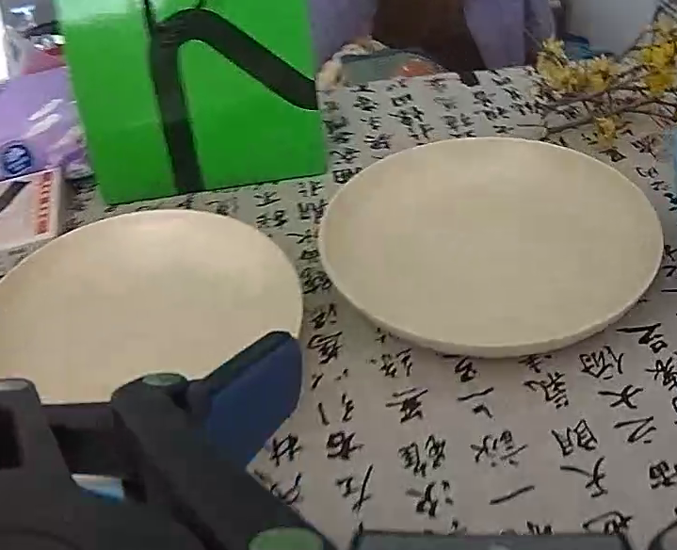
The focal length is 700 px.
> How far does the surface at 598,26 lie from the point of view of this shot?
The depth is 172.5 centimeters.
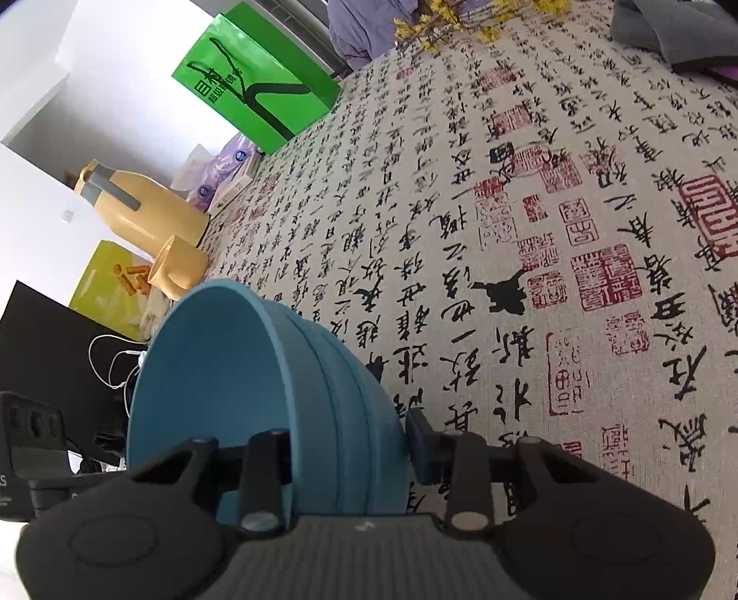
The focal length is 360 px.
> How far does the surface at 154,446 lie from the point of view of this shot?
The depth is 14.9 centimeters.
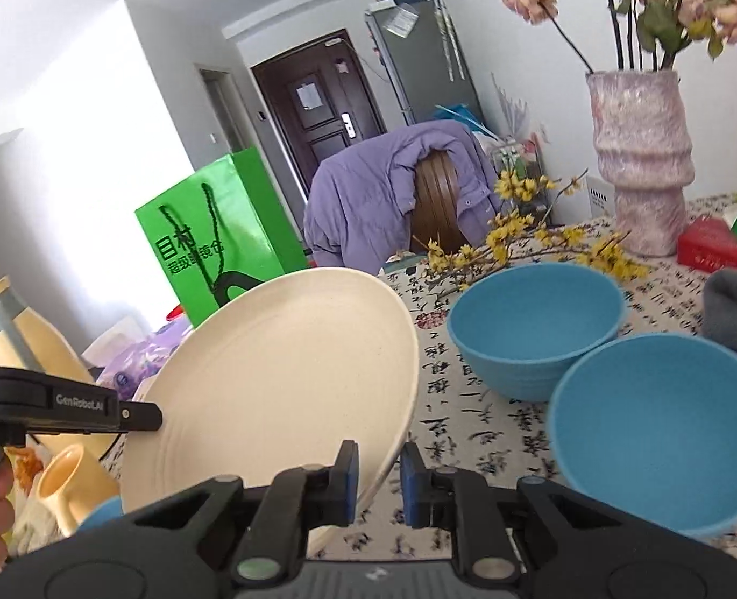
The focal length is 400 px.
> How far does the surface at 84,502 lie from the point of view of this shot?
The depth is 31.0 centimeters.
